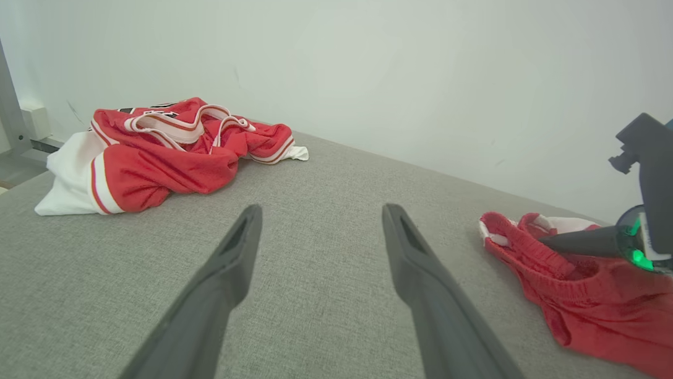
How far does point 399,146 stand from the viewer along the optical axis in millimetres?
661

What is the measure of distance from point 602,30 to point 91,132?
2.501ft

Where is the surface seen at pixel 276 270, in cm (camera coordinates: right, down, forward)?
(-4.9, 6.5, 23.6)

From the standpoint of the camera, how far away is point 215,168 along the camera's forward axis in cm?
28.5

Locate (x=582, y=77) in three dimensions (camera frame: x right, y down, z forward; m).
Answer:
(0.438, -0.200, 0.555)

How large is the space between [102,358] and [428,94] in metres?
0.618

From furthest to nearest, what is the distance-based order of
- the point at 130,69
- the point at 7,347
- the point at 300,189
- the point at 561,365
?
the point at 130,69, the point at 300,189, the point at 561,365, the point at 7,347

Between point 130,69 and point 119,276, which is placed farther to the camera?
point 130,69

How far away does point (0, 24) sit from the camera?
0.666 metres

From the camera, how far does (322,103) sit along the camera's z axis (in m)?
0.644

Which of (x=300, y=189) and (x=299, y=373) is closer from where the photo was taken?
(x=299, y=373)

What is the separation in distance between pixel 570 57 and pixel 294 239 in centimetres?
59.3

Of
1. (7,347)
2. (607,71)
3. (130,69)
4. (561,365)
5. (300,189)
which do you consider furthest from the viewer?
(130,69)

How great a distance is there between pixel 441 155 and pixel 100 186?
1.956ft

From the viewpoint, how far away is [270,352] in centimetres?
18.6

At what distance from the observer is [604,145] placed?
0.598m

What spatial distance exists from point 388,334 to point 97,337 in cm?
19.3

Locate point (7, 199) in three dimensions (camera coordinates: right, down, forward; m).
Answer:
(-0.309, 0.009, 0.251)

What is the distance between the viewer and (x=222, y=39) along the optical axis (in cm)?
61.6

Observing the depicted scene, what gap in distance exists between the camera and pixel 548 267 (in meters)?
0.262

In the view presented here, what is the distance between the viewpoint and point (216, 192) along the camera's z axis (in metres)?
0.300

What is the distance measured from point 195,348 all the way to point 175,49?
0.742 meters

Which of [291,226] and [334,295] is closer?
[334,295]
